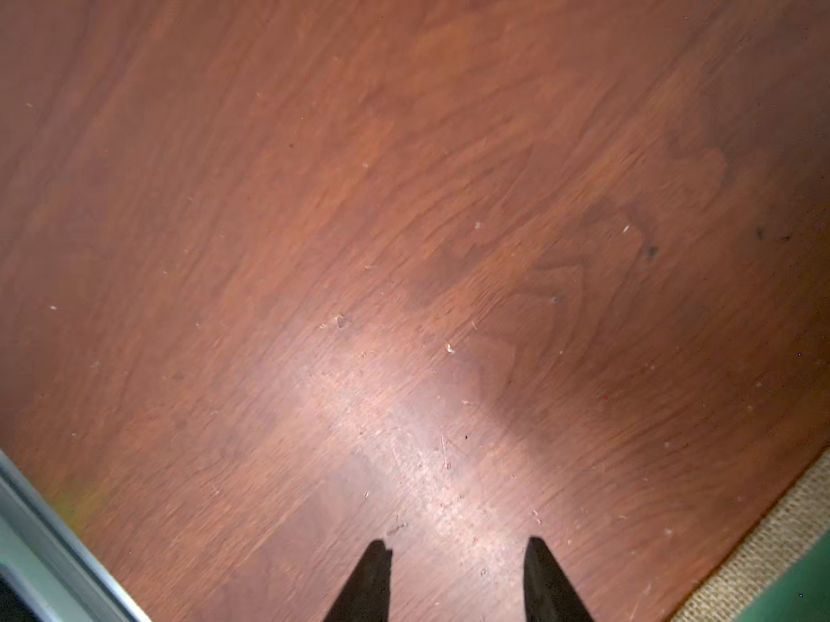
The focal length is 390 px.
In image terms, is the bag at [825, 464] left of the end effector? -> No.
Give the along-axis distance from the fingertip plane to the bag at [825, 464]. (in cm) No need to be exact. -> 4 cm.
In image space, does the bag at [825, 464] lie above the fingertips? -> Yes.
